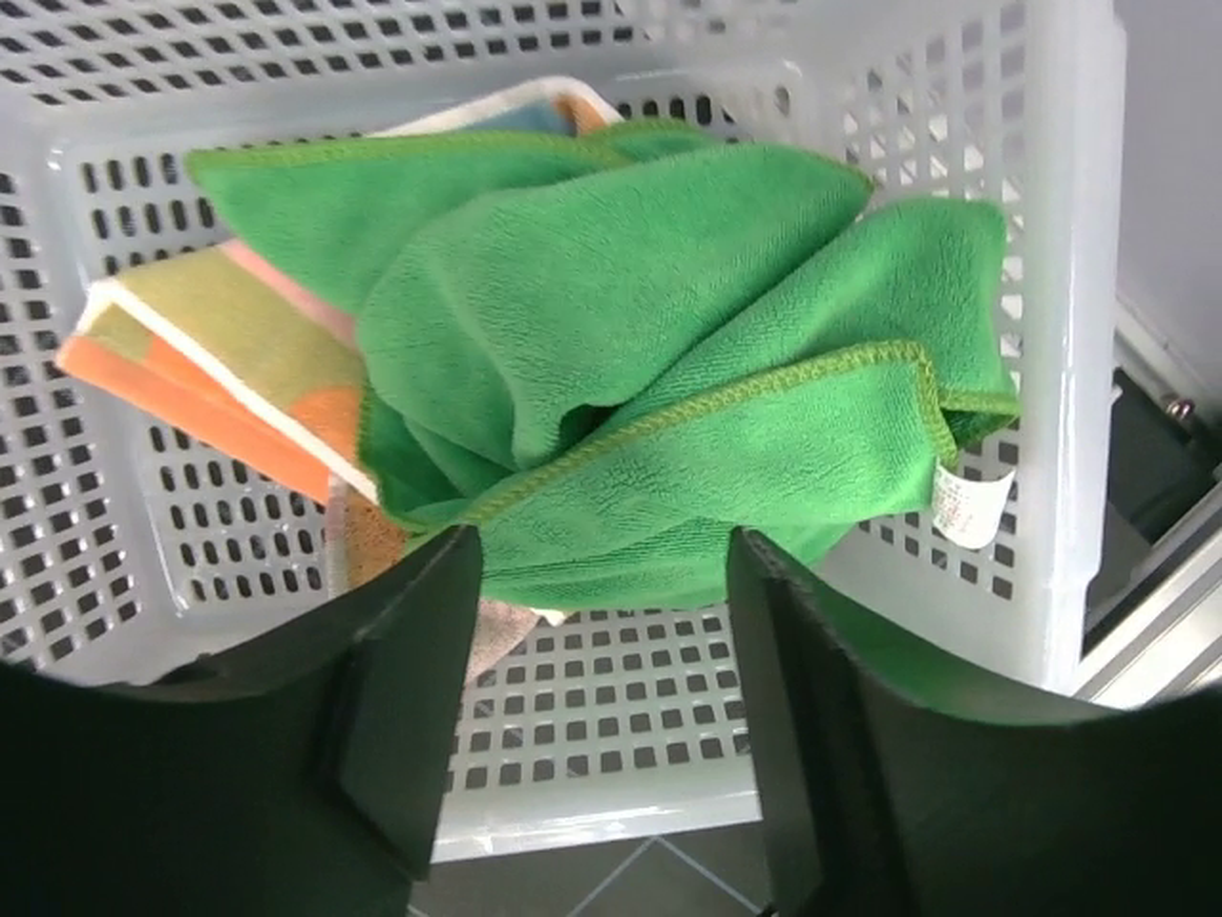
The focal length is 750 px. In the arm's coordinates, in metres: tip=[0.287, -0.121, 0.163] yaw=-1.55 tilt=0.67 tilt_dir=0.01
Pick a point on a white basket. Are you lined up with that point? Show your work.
White basket: pixel (149, 554)
Spot straight below the gripper: (600, 493)
Error right in the image ~ -0.173 m
Error up in the image ~ -0.048 m
Image right, in the arm's axes = (cos(yaw), sin(yaw)) = (cos(-1.55), sin(-1.55)) = (0.021, -1.000)
Image up, in the arm's axes = (-sin(yaw), cos(yaw)) = (1.000, 0.021)
Move = error right * image right + error up * image up = -0.173 * (0.021, -1.000) + (-0.048) * (1.000, 0.021) = (-0.052, 0.172) m
Target = tip + move = (0.287, -0.121) + (-0.052, 0.172) = (0.235, 0.051) m
Distance to move = sqrt((-0.052)**2 + 0.172**2) = 0.180 m
Lined up (within 0.02 m)? 0.180 >= 0.02, so no
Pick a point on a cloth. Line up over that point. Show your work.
Cloth: pixel (176, 333)
Spot straight below the gripper: (600, 493)
Error right in the image ~ -0.140 m
Error up in the image ~ 0.037 m
Image right, in the arm's axes = (cos(yaw), sin(yaw)) = (cos(-1.55), sin(-1.55)) = (0.021, -1.000)
Image up, in the arm's axes = (-sin(yaw), cos(yaw)) = (1.000, 0.021)
Move = error right * image right + error up * image up = -0.140 * (0.021, -1.000) + 0.037 * (1.000, 0.021) = (0.034, 0.141) m
Target = tip + move = (0.287, -0.121) + (0.034, 0.141) = (0.321, 0.020) m
Distance to move = sqrt(0.034**2 + 0.141**2) = 0.145 m
Already lined up (within 0.02 m)? 0.145 >= 0.02, so no
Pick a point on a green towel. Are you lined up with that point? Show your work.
Green towel: pixel (642, 339)
Spot straight below the gripper: (600, 493)
Error right in the image ~ 0.011 m
Error up in the image ~ 0.039 m
Image right, in the arm's axes = (cos(yaw), sin(yaw)) = (cos(-1.55), sin(-1.55)) = (0.021, -1.000)
Image up, in the arm's axes = (-sin(yaw), cos(yaw)) = (1.000, 0.021)
Move = error right * image right + error up * image up = 0.011 * (0.021, -1.000) + 0.039 * (1.000, 0.021) = (0.039, -0.010) m
Target = tip + move = (0.287, -0.121) + (0.039, -0.010) = (0.326, -0.131) m
Distance to move = sqrt(0.039**2 + (-0.010)**2) = 0.040 m
Lined up (within 0.02 m)? 0.040 >= 0.02, so no
